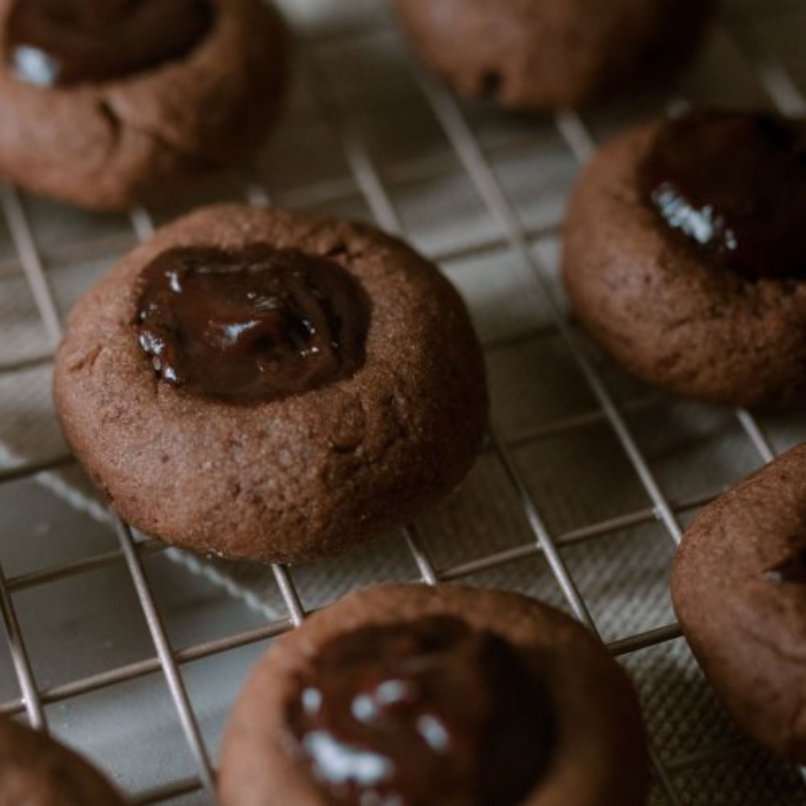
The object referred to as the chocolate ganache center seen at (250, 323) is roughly 2.5 cm long.
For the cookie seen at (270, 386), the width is 4.7 cm.
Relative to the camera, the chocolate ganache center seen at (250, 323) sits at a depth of 17.4 cm.
